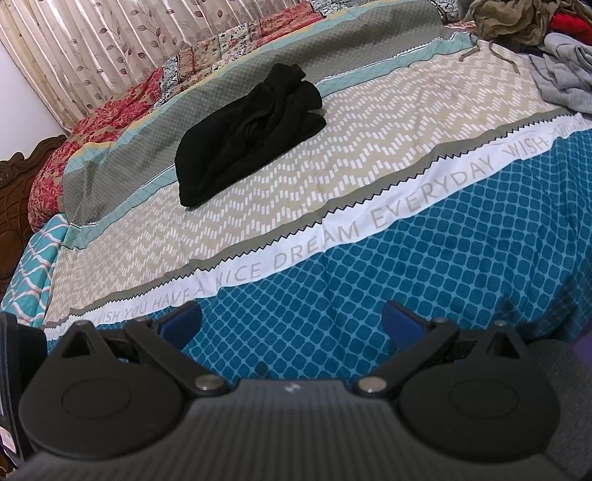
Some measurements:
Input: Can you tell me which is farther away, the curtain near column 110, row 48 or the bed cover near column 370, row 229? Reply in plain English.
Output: It's the curtain.
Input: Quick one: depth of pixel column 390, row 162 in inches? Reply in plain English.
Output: Approximately 10.7 inches.
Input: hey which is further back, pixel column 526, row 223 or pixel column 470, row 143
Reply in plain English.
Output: Pixel column 470, row 143 is further away.
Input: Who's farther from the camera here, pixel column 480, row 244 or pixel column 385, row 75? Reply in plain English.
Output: It's pixel column 385, row 75.
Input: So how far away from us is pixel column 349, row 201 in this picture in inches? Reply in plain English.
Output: I'd say 10.5 inches.
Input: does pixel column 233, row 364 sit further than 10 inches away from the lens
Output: nope
